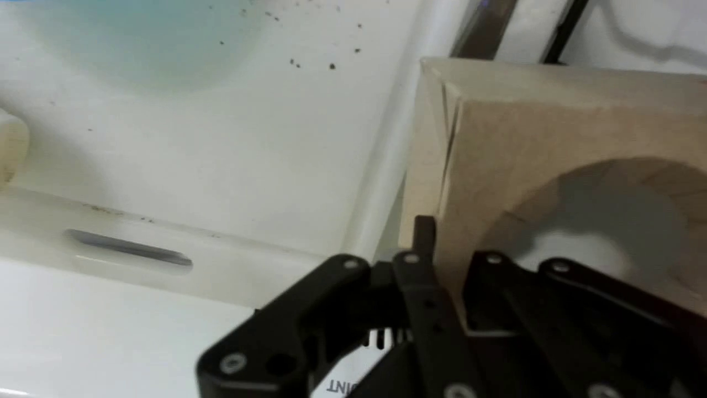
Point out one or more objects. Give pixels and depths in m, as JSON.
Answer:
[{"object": "box", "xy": [513, 138], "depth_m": 0.110}]

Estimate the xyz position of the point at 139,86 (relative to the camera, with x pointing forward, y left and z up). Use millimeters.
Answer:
(195, 104, 55)

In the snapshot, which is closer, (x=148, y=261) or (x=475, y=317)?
(x=475, y=317)

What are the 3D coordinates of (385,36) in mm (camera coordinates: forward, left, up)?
(186, -14, 75)

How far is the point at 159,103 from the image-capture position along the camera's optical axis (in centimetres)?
19.9

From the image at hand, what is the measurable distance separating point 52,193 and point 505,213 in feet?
0.772

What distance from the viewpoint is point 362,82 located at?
196 millimetres

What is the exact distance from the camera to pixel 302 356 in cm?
9.5

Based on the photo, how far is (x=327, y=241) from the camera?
0.243 m

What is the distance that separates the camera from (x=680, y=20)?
225mm

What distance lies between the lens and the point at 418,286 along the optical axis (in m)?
0.106

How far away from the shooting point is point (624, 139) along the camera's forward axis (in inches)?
4.38

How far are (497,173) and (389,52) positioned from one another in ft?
0.324

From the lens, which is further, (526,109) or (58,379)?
(58,379)

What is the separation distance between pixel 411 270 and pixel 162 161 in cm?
15.7

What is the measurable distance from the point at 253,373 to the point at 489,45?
0.206 metres

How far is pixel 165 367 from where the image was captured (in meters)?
0.297

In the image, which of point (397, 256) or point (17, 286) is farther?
point (17, 286)
